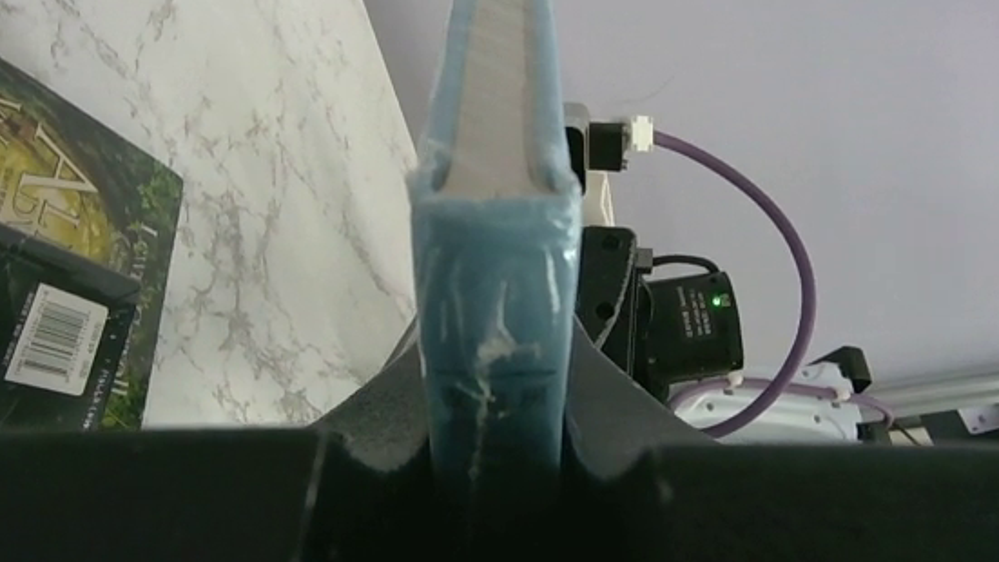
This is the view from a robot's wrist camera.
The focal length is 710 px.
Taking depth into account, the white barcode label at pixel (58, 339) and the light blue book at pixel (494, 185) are 26.3 centimeters apart.
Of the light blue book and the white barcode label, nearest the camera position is the light blue book.
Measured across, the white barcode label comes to 2.9 centimeters.
